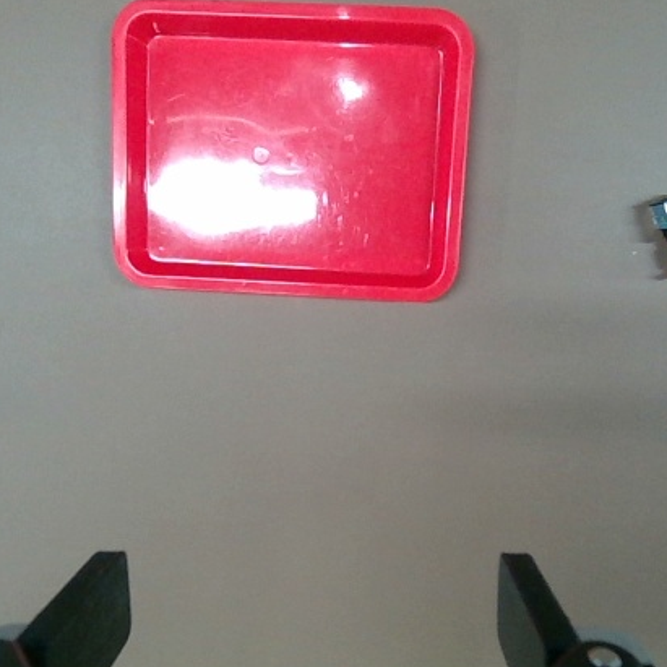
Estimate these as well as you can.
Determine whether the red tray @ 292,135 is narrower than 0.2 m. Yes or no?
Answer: no
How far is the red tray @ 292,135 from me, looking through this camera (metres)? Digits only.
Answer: 0.610
